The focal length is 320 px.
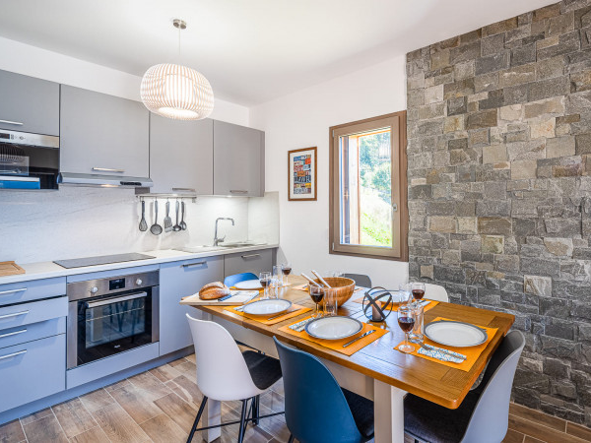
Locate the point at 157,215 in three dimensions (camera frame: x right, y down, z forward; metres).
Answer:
(-1.40, -0.06, 3.23)

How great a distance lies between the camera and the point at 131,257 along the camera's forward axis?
268cm

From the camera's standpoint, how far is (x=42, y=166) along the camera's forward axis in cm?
224

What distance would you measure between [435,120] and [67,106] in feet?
9.20

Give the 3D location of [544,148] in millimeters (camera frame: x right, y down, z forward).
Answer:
(1603, -474, 2135)

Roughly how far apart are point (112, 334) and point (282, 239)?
6.27 ft

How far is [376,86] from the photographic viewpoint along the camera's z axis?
9.50 feet

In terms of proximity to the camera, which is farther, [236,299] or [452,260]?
[452,260]

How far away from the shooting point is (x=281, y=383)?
99.2 inches

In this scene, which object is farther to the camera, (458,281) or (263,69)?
(263,69)

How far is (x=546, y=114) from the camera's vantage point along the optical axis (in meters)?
2.13

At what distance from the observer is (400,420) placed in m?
1.16

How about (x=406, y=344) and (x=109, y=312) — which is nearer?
(x=406, y=344)

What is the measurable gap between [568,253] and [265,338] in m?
1.96

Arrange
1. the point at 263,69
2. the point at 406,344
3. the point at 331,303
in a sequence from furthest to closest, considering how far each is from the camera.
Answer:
the point at 263,69 > the point at 331,303 > the point at 406,344

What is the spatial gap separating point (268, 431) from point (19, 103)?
2696 mm

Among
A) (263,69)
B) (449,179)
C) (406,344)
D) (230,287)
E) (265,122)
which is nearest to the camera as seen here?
(406,344)

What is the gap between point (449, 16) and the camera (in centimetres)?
221

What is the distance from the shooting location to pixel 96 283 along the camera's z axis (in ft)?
7.56

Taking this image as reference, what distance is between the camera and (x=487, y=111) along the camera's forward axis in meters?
2.34

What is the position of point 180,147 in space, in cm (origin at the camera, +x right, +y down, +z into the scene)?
(-109, -70, 303)

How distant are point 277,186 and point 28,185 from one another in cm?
228

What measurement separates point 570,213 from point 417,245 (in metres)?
0.98
